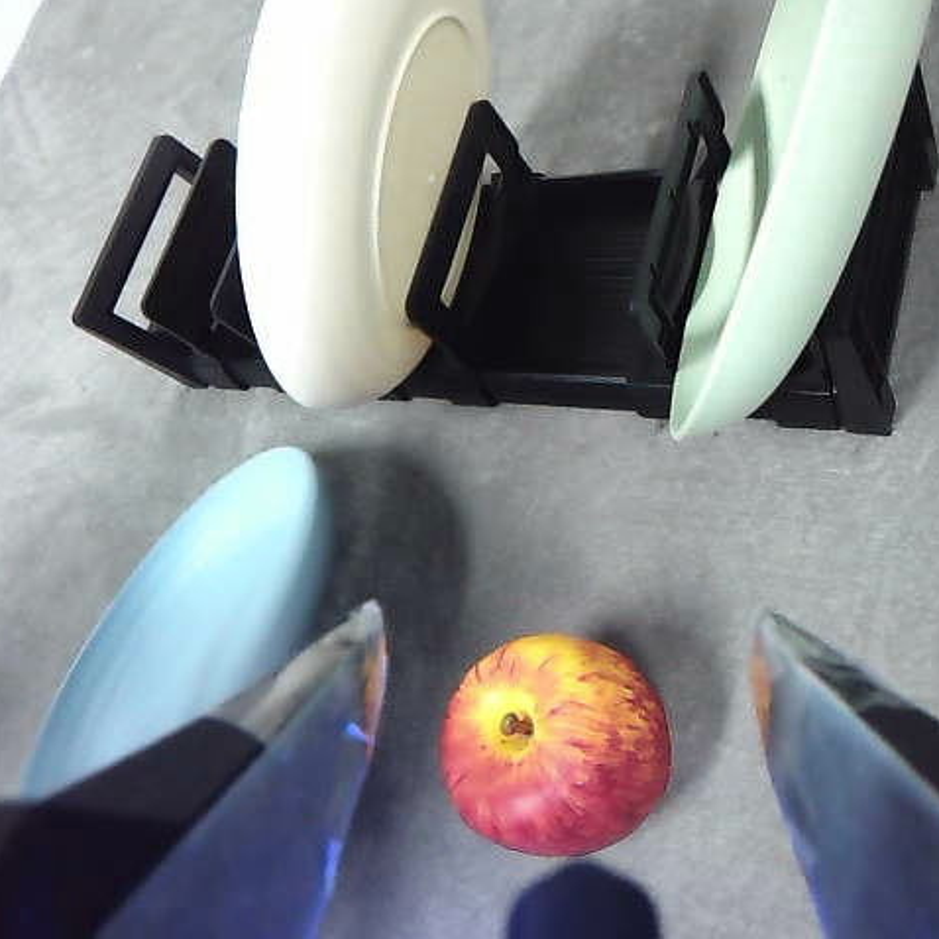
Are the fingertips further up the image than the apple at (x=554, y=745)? Yes.
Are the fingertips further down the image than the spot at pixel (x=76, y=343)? Yes.
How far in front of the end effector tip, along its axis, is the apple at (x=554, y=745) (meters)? The approach depth from the fingertips to the apple at (x=554, y=745) is about 0.105 meters.
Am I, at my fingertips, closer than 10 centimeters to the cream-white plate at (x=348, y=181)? no
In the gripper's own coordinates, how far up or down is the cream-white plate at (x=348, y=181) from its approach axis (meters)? In the gripper's frame, the vertical correction needed to align with the cream-white plate at (x=348, y=181) is 0.054 meters up.
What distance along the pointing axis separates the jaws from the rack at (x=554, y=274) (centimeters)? For the fingertips to be even with the rack at (x=554, y=274), the arm must advance 31.0 centimeters.
